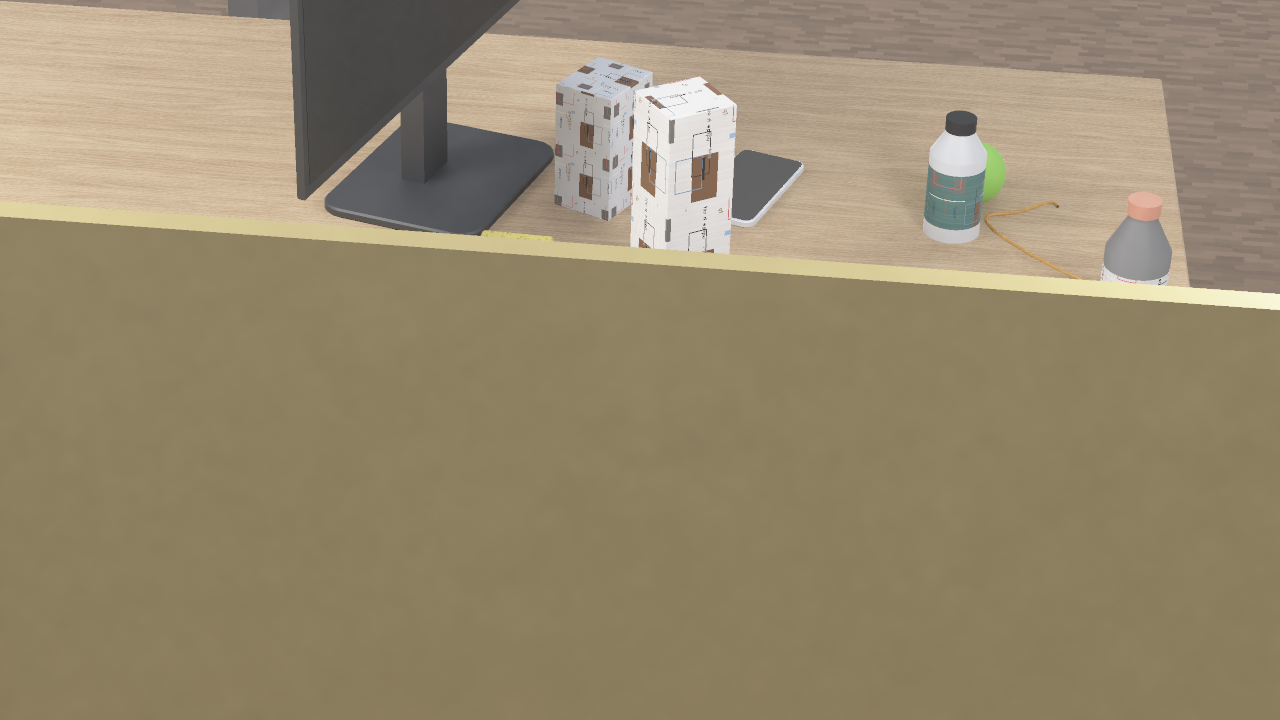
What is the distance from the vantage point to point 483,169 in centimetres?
280.5

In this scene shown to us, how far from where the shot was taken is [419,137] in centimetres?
275.0

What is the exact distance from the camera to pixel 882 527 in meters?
1.809

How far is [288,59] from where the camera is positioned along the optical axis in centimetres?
303.8

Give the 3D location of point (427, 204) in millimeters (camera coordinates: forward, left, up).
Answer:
(2738, 209, 153)

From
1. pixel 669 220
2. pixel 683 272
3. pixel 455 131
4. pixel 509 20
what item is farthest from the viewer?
pixel 509 20

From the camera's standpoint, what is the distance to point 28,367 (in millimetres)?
1812

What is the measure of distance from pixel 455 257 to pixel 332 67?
796 mm

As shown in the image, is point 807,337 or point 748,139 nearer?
point 807,337

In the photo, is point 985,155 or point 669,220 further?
point 985,155

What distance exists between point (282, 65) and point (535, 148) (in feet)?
1.139

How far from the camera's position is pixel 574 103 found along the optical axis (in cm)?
269.7

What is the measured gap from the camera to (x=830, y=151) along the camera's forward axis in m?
2.883

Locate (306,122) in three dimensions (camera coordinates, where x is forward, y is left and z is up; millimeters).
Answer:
(2466, 295, 210)

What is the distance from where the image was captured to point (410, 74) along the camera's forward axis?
2.659 metres

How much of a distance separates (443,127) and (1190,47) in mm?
2209

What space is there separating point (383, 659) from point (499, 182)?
957 millimetres
